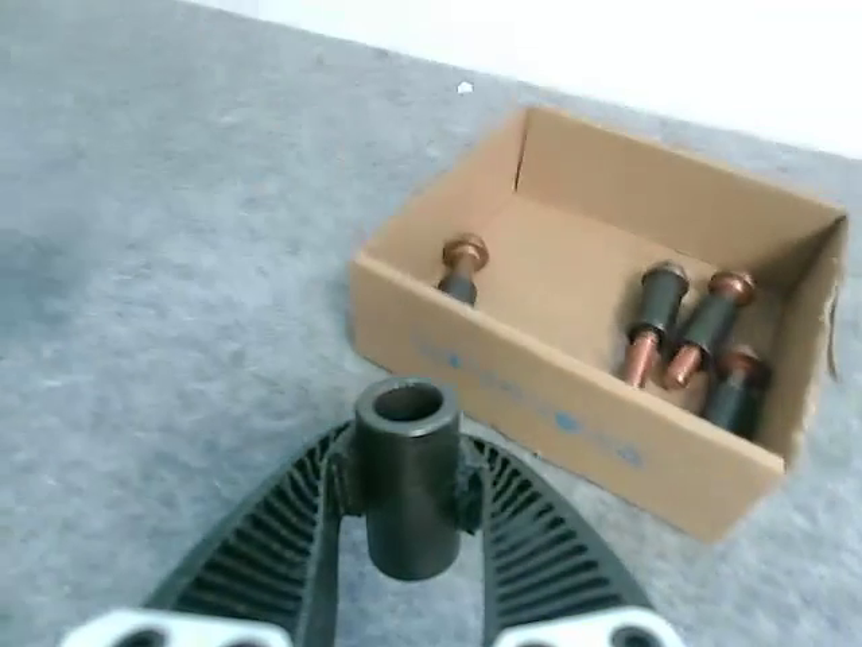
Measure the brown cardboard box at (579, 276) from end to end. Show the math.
Real size: about 15.7 cm
Edge pixels: (420, 194), (815, 397)
Apparent size = sqrt((815 - 420)^2 + (397 - 194)^2) = 444 px
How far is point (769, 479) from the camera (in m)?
0.173
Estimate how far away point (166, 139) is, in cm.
35.7
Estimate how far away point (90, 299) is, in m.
0.266
